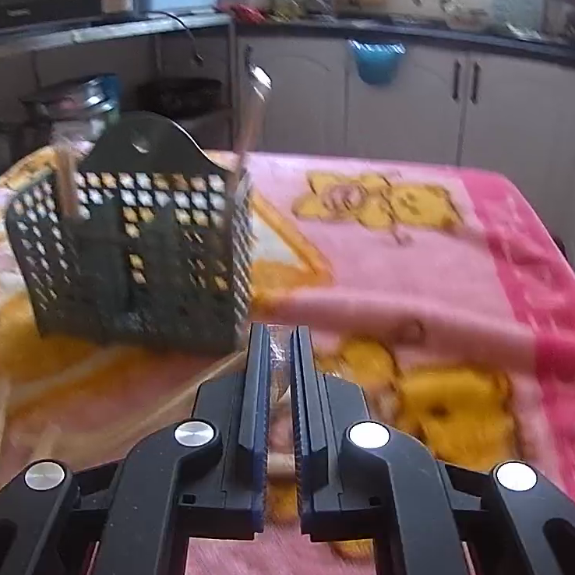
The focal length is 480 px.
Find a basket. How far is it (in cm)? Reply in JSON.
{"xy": [150, 260], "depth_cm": 31.2}
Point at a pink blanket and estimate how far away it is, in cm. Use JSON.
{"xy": [436, 263], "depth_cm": 46.4}
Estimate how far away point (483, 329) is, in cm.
34.6
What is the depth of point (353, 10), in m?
1.97
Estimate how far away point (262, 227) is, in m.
0.54
